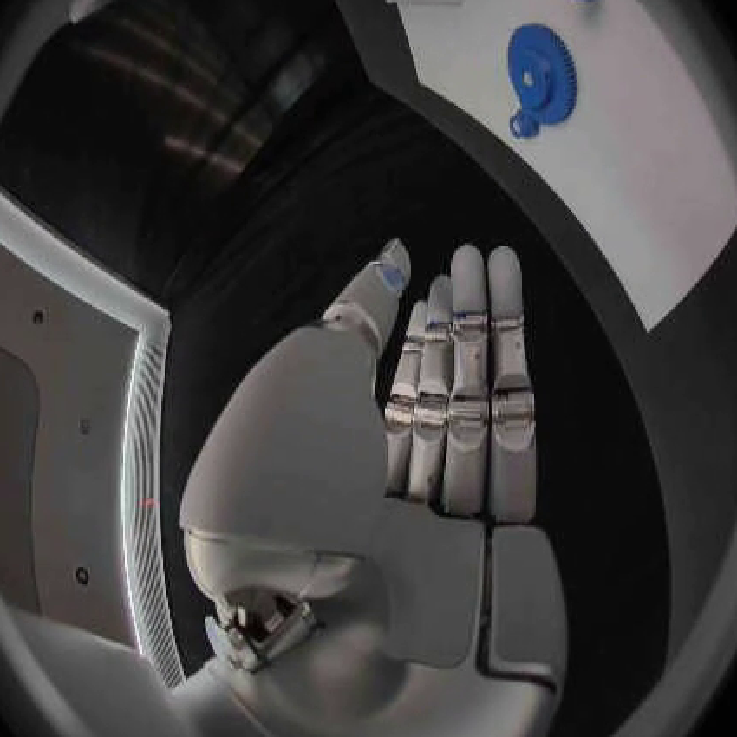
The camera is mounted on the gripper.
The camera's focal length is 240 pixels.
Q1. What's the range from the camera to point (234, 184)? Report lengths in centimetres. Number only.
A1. 99.3

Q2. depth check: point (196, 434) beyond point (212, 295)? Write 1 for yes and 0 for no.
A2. 0

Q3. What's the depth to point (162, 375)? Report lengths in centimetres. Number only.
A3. 118.1

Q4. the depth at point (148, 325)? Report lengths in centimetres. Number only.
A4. 116.9

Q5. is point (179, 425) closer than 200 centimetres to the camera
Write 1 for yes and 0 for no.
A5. 1

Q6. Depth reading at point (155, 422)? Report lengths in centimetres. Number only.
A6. 106.2

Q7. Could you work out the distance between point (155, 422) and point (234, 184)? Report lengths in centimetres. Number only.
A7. 122.6

